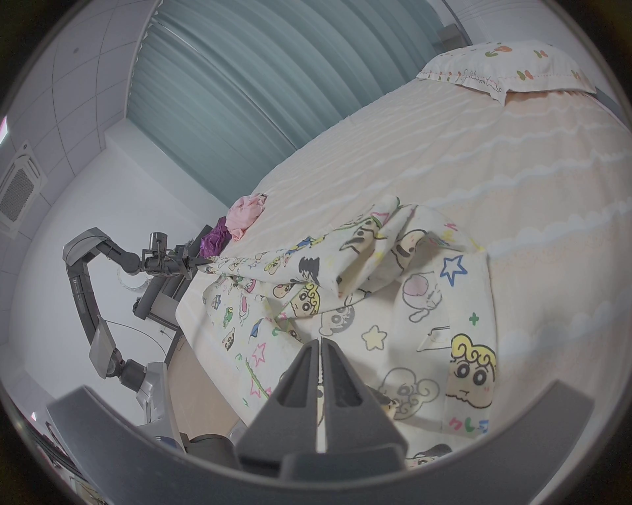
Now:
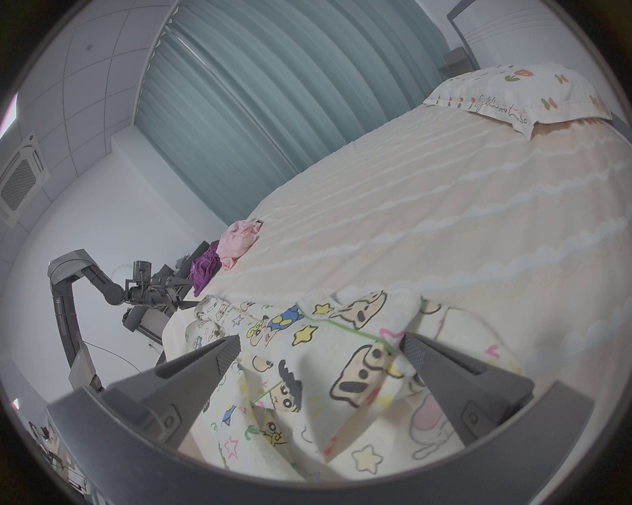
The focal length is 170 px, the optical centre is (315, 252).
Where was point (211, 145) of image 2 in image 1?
[208, 129]
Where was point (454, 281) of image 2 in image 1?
[428, 203]
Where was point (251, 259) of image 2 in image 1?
[261, 226]
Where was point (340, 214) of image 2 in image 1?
[340, 175]
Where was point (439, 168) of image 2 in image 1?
[423, 132]
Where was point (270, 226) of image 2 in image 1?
[275, 197]
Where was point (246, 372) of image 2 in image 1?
[268, 299]
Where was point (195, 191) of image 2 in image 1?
[194, 176]
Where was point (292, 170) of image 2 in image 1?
[291, 147]
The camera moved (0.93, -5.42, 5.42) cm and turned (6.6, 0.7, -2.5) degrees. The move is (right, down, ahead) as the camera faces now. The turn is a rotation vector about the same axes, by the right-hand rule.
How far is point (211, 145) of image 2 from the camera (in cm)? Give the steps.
Match in image 1: (208, 129)
Lens distortion: too large to triangulate
Depth ≈ 155.9 cm
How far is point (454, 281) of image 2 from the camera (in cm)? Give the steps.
Match in image 1: (428, 203)
Lens distortion: too large to triangulate
Depth ≈ 11.9 cm
